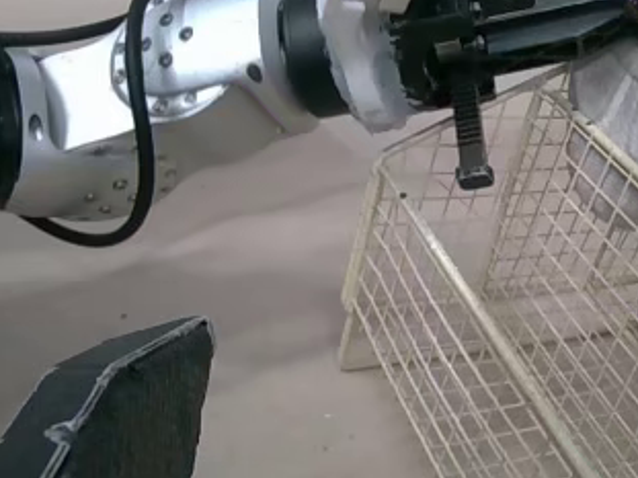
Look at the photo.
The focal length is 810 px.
> What depth does the camera see the surface at (224, 107) at? Report lengths in cm. Leave out the unit.
28.9
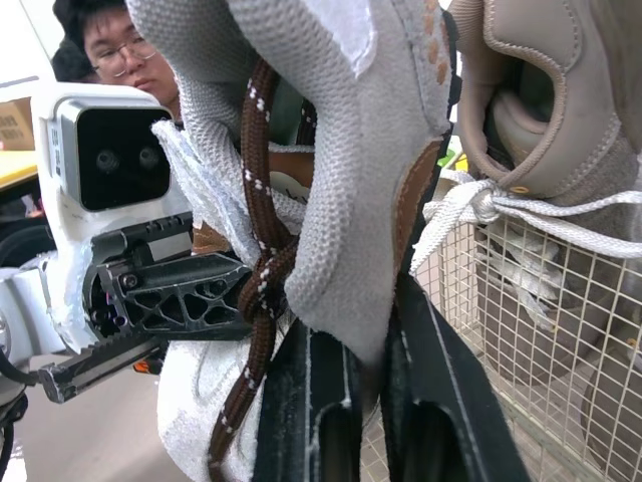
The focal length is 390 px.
> What depth does the camera see the surface at (119, 449) at? Report lengths in cm. Leave out the unit.
33.0
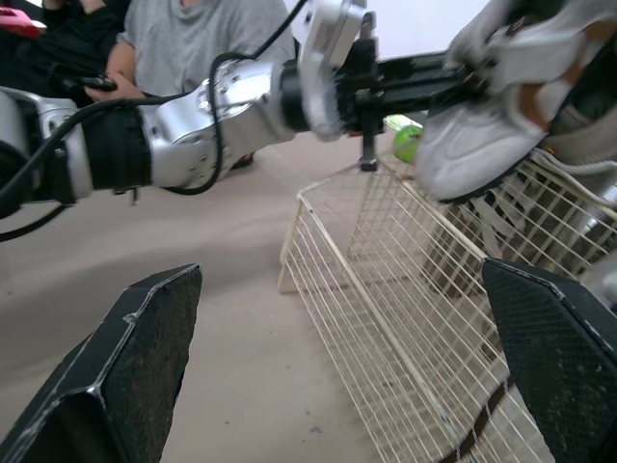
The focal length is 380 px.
> What depth does the camera see the surface at (78, 122) at? Report lengths in cm. Leave out the unit.
23.1
